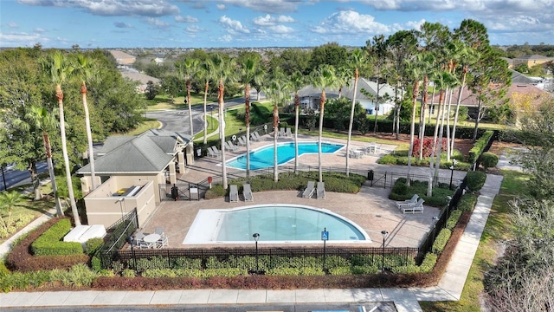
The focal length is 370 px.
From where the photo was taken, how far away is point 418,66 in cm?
2461

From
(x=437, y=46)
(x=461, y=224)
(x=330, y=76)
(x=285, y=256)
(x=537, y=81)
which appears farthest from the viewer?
(x=537, y=81)

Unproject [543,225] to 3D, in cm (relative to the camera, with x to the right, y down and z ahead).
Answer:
(1011, 265, 1402)

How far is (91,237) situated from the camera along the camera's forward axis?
19438mm

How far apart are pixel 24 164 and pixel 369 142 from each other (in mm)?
32882

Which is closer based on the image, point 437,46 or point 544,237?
point 544,237

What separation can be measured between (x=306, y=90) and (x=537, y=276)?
166 feet

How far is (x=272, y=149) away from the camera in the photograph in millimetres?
41156

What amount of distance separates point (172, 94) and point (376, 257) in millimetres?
68745

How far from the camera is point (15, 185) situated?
101 feet

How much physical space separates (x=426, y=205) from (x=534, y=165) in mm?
6589

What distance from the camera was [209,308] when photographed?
1493 centimetres

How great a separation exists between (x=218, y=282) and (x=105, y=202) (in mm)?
9847

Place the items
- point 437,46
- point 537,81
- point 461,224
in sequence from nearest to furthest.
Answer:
point 461,224, point 437,46, point 537,81

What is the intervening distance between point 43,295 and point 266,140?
30.3 m

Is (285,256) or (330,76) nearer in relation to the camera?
(285,256)

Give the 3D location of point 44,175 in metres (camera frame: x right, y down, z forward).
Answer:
(-19.81, 1.66, 31.47)

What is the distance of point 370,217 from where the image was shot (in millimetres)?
22688

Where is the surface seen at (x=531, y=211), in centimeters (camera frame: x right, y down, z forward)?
(1222, 268, 1775)

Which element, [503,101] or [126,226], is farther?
[503,101]

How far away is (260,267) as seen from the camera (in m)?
17.1

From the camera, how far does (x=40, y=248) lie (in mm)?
17828

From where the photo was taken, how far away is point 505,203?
25.1m
